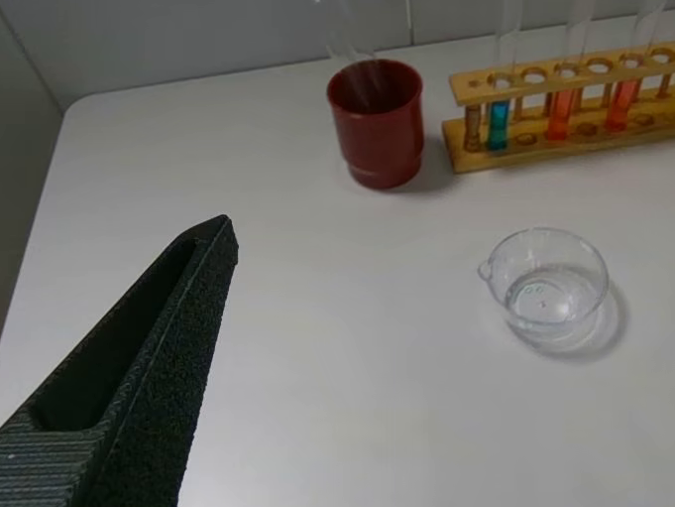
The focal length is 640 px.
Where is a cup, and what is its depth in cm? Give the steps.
Pixel: (373, 88)
Endpoints: (373, 59), (377, 188)
Size in the image = √((377 - 373)² + (188 - 59)²) = 129 px
Real size ≈ 11.0 cm
Distance = focal length · real size / size in the image = 640 · 11.0 / 129 = 54.6 cm
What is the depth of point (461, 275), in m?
0.51
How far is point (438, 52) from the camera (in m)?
0.70
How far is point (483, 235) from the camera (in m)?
0.53
